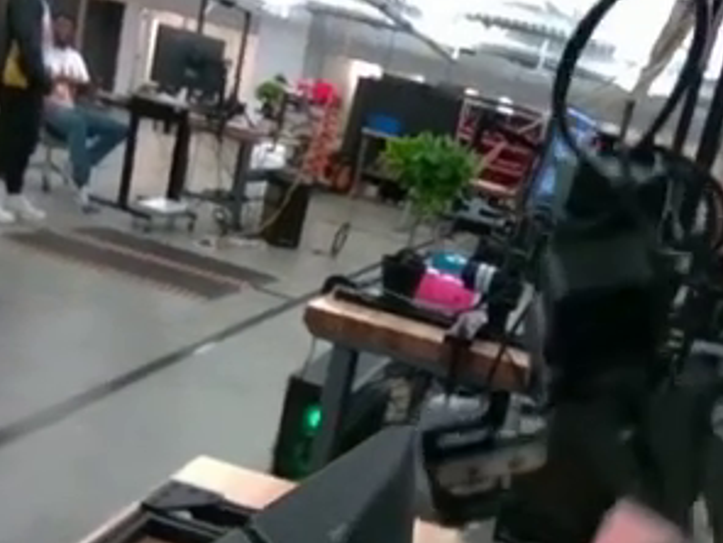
In camera coordinates, point [35, 360] has a depth of 3.4 metres.
The camera is separated from point [103, 390] by 3.3 metres.
In camera coordinates, point [414, 179] has a depth of 2.0 metres.
Point [111, 431] has a depth from the camera of 2.9 metres.
